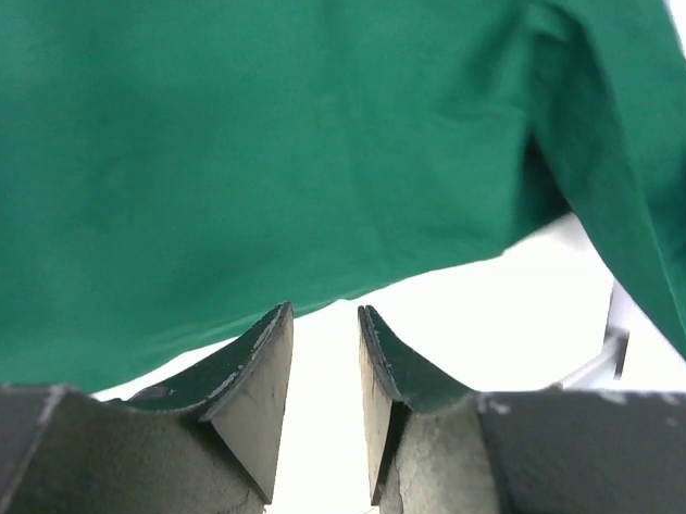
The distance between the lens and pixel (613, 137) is 32.4 centimeters.
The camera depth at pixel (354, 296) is 38.5 centimeters.
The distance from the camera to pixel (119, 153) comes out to 26.1 centimeters.
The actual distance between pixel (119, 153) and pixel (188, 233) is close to 6.6 centimeters.
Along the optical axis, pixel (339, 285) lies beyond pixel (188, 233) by 7.0 centimeters.
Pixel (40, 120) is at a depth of 23.5 centimeters.
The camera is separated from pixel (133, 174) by 26.8 centimeters.
